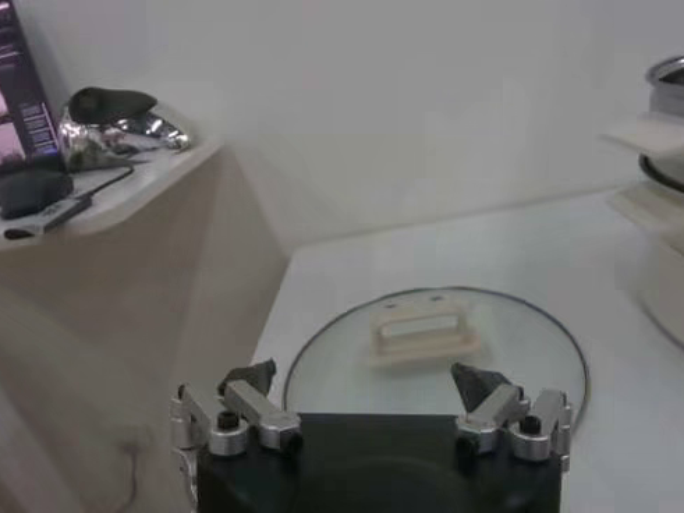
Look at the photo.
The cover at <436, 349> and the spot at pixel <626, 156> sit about 0.49 m from each other.
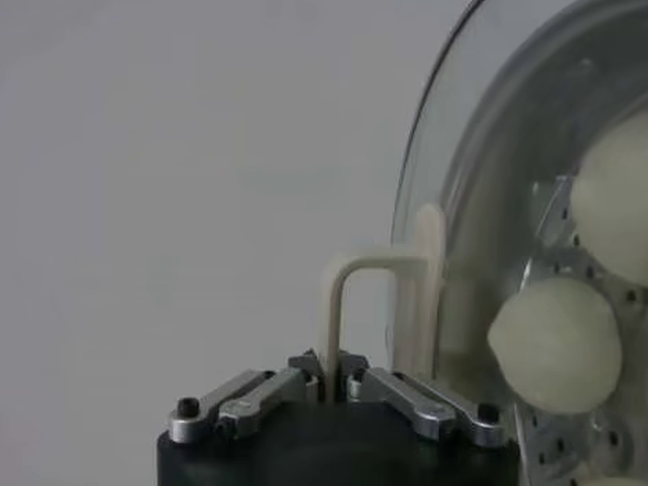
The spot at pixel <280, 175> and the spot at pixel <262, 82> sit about 0.10 m from each other.
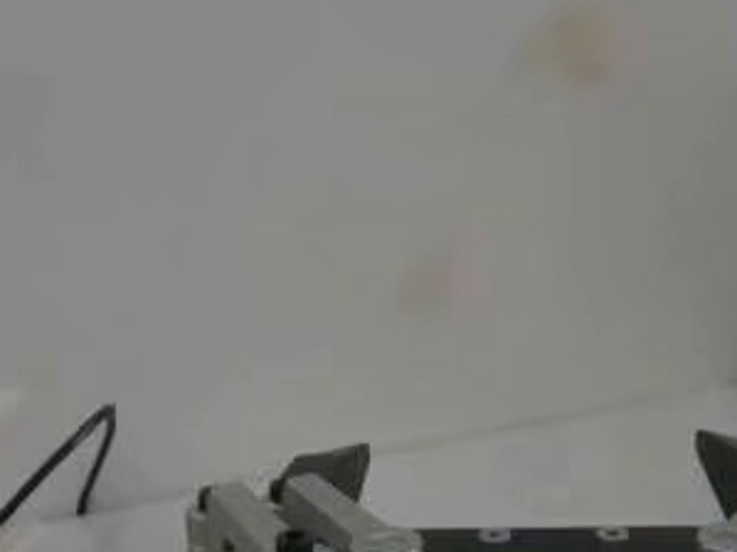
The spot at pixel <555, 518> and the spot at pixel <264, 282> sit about 0.31 m from each other.
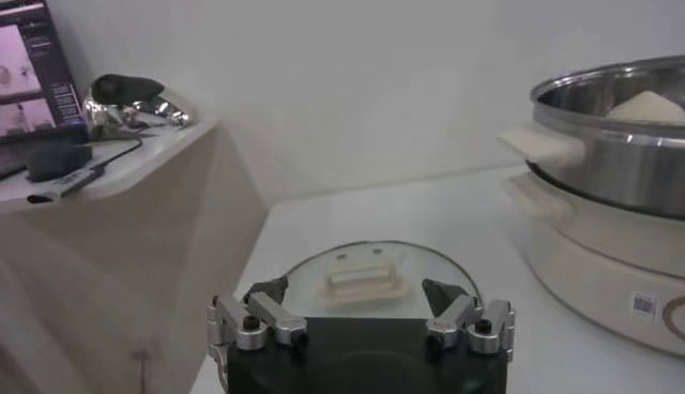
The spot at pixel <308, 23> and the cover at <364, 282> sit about 0.47 m from each other.
